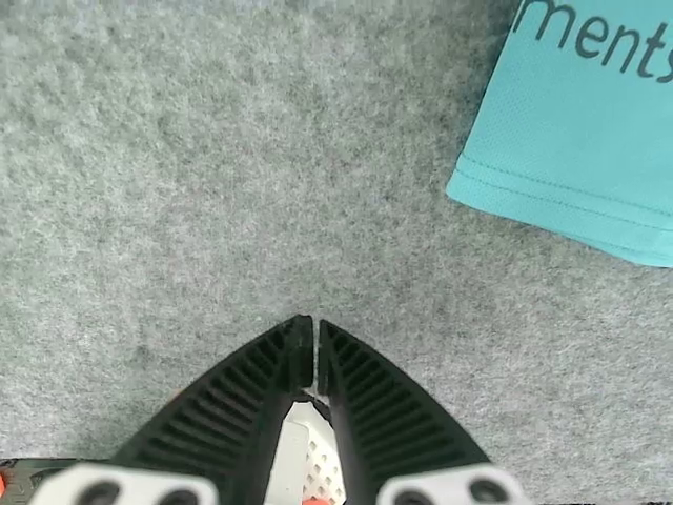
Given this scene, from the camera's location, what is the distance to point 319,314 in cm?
23.4

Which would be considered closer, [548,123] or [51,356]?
[548,123]

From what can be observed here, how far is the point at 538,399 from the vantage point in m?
0.252

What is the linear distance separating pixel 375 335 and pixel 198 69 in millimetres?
144

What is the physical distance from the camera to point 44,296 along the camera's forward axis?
9.26 inches

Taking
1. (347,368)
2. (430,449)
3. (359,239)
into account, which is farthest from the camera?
(359,239)

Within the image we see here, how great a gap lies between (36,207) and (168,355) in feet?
0.307

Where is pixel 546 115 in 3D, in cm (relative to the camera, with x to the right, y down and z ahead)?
(7.4, -5.1, 17.6)

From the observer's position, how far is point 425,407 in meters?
0.096

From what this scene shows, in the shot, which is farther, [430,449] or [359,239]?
[359,239]

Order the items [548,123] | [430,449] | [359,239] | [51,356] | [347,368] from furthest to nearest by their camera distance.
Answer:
[51,356] > [359,239] > [548,123] > [347,368] > [430,449]

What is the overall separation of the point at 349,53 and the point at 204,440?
151mm

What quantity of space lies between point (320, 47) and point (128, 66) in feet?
0.251

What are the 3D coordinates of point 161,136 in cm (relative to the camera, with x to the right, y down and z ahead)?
(-7.8, -4.9, 20.0)

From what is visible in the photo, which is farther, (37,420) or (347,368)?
(37,420)

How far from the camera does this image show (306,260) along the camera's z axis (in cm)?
22.2

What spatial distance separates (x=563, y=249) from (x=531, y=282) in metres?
0.020

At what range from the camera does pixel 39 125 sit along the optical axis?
0.200m

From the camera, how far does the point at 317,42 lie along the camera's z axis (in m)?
0.182

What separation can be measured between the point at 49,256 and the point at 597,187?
0.243 meters

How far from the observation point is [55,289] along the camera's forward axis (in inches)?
9.19

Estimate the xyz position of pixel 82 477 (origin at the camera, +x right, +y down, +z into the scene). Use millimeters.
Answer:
(-40, 34, 73)

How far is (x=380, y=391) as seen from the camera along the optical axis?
10.3 cm
